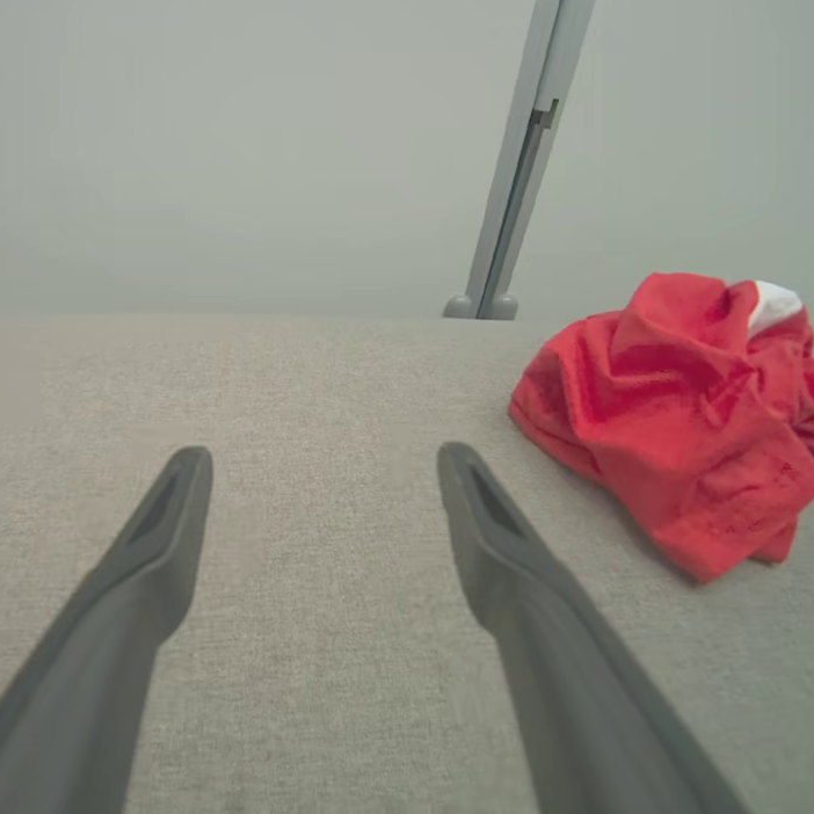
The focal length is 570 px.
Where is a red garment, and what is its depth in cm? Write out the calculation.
Position in the image: (689, 406)
Edge pixels: (600, 314), (813, 497)
Span in the image = sqrt((813 - 600)**2 + (497 - 314)**2) = 281 px
Physical span ~ 12.4 cm
Depth = focal length * physical span / span in the image = 570 * 12.4 / 281 = 25.2 cm
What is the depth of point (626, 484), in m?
0.263
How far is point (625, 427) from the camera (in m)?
0.268
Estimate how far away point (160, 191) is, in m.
0.691
